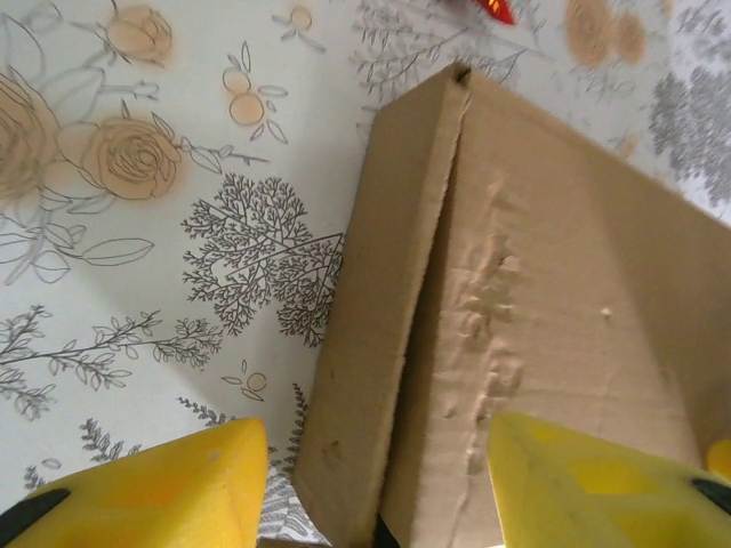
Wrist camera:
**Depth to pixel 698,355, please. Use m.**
It's roughly 0.234 m from the lens.

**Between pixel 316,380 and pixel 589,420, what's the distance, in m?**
They're about 0.112 m apart.

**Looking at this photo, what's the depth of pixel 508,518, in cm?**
It's 8.2 cm away.

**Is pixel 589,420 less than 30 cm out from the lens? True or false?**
True

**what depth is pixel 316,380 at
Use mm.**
181 mm from the camera.

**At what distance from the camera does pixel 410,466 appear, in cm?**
Pixel 410,466 sits about 13.1 cm away.

